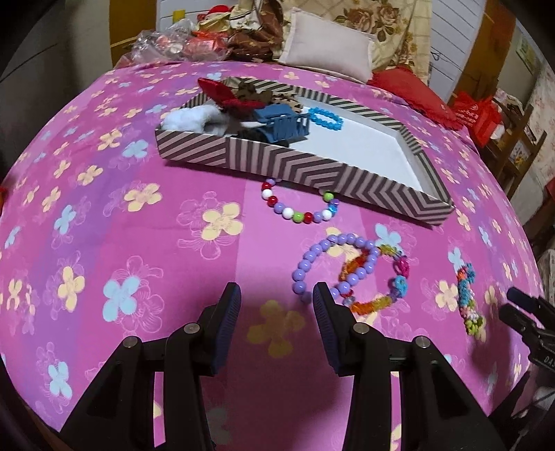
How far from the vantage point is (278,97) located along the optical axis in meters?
0.295

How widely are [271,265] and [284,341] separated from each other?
0.058 metres

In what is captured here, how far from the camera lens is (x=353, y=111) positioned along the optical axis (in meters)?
0.317

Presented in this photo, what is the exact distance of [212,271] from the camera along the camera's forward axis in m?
0.152

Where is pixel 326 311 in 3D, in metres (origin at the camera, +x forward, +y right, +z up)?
(0.093, 0.023, -0.037)

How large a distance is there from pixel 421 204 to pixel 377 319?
0.410ft

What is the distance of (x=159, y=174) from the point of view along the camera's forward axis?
198mm

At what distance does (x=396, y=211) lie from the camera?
200 mm

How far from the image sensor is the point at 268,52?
0.625 m

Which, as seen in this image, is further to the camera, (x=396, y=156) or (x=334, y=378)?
(x=396, y=156)

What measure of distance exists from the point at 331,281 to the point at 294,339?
0.054 m

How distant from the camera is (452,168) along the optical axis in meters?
0.340

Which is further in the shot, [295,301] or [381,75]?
[381,75]

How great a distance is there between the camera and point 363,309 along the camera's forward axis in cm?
14.7

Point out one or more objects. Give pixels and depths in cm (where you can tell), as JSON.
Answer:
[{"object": "blue bracelet", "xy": [326, 118]}, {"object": "multicoloured bracelet", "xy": [298, 205]}, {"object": "striped tray", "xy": [312, 170], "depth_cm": 18.1}, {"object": "bed", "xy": [103, 243], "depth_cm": 14.5}]

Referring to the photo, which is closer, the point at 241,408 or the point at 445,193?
the point at 241,408

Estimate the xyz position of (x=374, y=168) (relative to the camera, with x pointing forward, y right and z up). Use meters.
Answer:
(0.253, 0.128, 0.086)

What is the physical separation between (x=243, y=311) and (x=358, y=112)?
36.2cm
